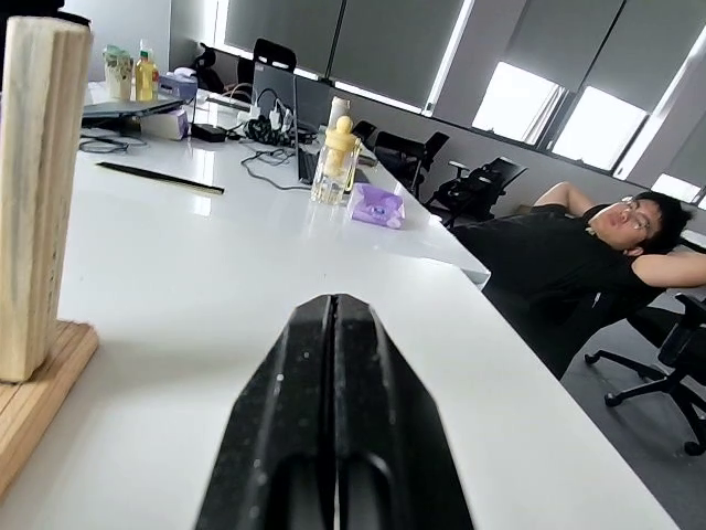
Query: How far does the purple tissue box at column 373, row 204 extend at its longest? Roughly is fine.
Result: 13 cm.
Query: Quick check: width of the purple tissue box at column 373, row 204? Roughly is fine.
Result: 8 cm.
